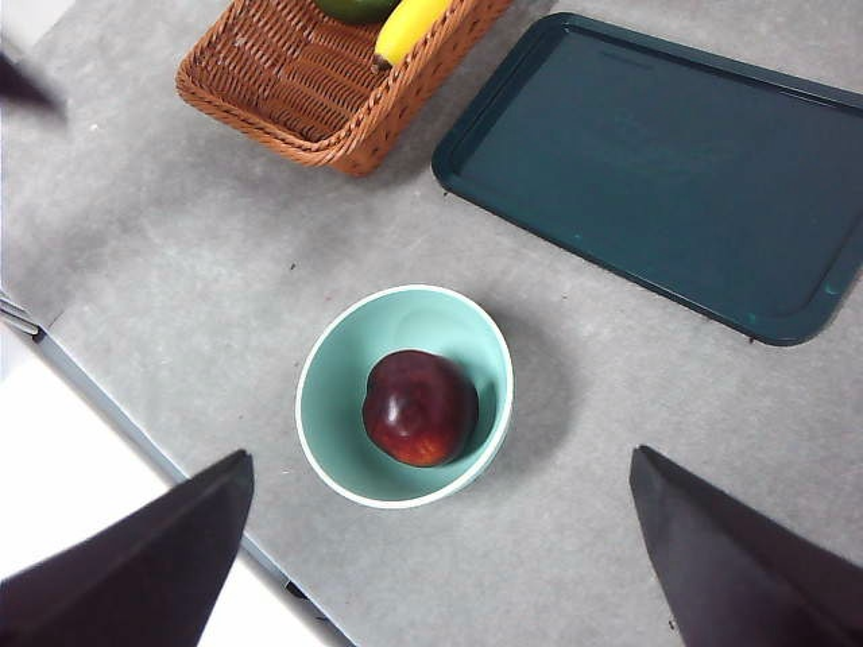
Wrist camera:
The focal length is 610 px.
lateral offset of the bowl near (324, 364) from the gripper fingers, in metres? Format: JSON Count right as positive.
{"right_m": -0.070}
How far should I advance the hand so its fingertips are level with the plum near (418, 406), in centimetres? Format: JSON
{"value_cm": 16.7}
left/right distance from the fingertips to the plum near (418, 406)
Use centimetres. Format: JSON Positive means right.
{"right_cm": -1.3}
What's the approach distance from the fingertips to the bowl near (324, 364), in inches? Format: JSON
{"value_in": 8.7}
